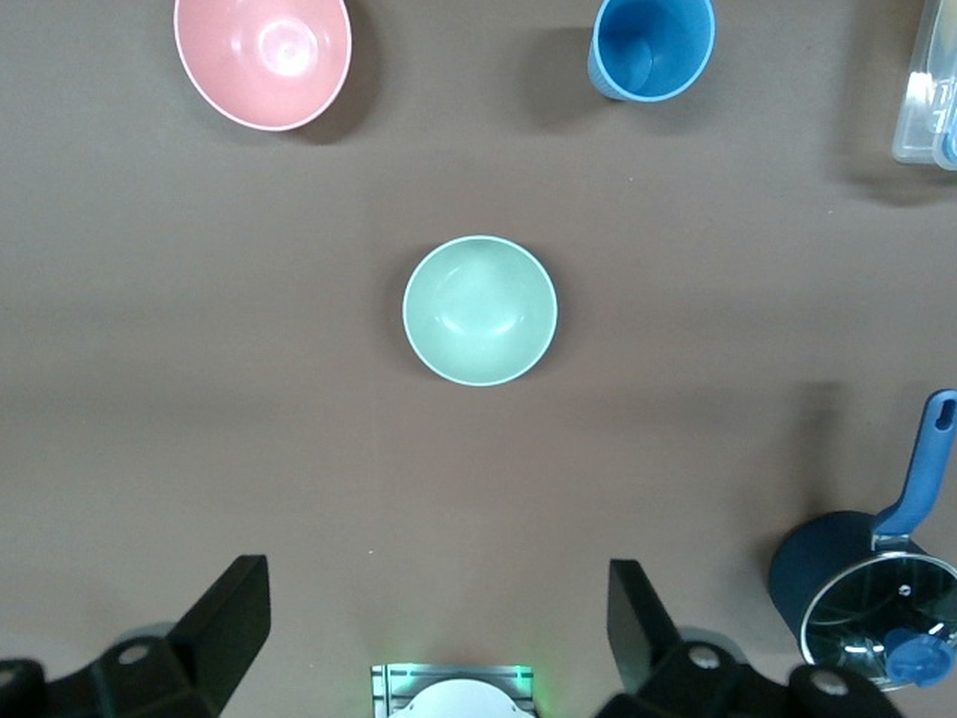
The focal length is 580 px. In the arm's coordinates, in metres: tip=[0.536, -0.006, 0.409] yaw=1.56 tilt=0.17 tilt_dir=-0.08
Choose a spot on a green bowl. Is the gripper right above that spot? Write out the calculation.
Green bowl: pixel (480, 305)
Spot straight below the gripper: (471, 303)
Error right in the picture ≈ 0.008 m
Error up in the picture ≈ -0.002 m
Picture right, in the arm's axes = (cos(yaw), sin(yaw)) = (cos(1.56), sin(1.56)) = (0.011, 1.000)
Picture up, in the arm's axes = (-sin(yaw), cos(yaw)) = (-1.000, 0.011)
Move = error right · picture right + error up · picture up = 0.008 · (0.011, 1.000) + (-0.002) · (-1.000, 0.011) = (0.002, 0.008) m
New position = tip + move = (0.536, -0.006) + (0.002, 0.008) = (0.538, 0.002) m
Distance to move = √(0.002² + 0.008²) = 0.008 m
Lined up (within 0.02 m)? 0.008 < 0.02, so yes
